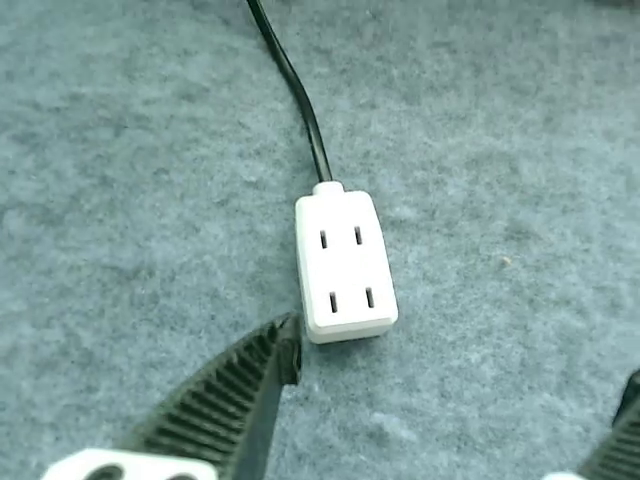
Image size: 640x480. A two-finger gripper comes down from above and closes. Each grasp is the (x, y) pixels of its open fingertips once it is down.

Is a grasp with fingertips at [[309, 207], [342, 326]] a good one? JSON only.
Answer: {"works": false, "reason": "too_narrow"}

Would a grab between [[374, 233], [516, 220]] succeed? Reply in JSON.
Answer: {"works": false, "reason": "finger_hits_object"}

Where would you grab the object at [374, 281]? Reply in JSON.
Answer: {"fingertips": [[267, 271], [408, 253]]}

